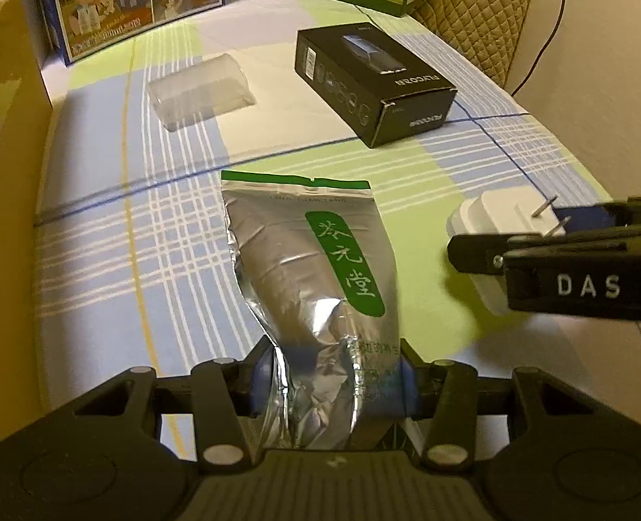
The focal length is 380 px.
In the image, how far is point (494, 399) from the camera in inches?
3.32

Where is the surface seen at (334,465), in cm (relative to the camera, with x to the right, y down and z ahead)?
(0.2, 3.5, 5.9)

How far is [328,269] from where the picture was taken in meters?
0.140

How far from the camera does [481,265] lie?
159 millimetres

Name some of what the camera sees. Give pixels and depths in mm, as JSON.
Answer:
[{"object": "tablecloth", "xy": [181, 214], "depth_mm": 229}, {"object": "silver foil pouch", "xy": [311, 277], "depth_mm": 137}]

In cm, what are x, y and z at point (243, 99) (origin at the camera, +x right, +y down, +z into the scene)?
(-6.6, -13.6, 30.0)

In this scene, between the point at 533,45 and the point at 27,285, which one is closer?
the point at 27,285

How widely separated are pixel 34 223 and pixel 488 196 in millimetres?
286

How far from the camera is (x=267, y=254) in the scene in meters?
0.146

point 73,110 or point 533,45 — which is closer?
point 73,110

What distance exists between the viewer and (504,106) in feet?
1.118

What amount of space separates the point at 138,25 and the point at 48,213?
27.9 cm

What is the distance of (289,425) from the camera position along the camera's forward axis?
0.391 ft

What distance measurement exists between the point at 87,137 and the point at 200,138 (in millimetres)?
103

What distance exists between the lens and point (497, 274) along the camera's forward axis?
15.0 centimetres

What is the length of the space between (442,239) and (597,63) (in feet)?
2.438

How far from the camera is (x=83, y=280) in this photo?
0.196m

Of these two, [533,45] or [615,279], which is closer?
[615,279]
